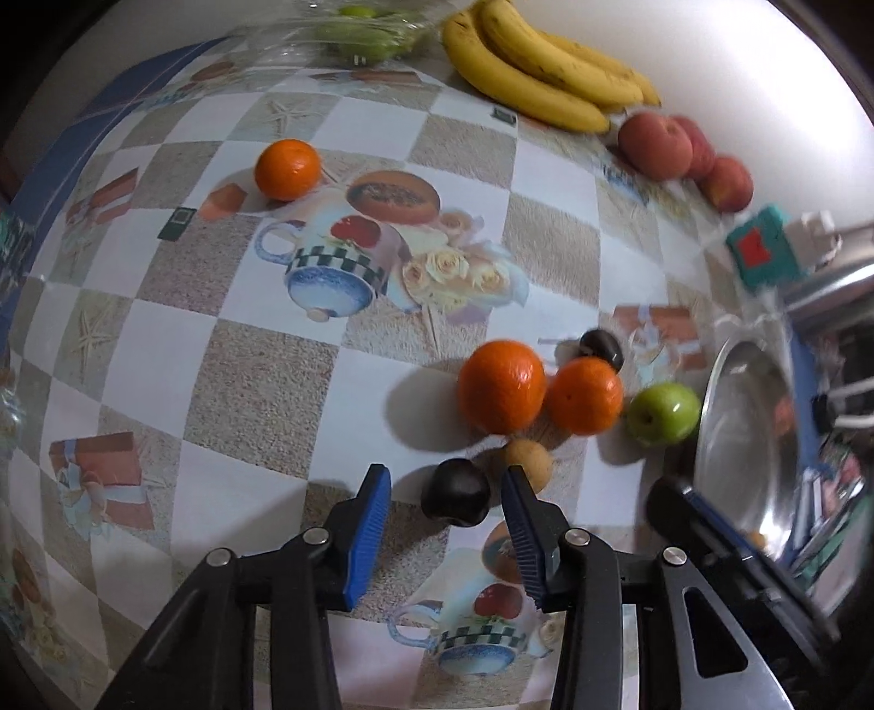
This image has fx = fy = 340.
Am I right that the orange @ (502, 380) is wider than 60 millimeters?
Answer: No.
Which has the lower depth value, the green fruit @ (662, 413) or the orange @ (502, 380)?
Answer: The orange.
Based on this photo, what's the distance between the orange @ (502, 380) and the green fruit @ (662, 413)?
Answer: 94 millimeters.
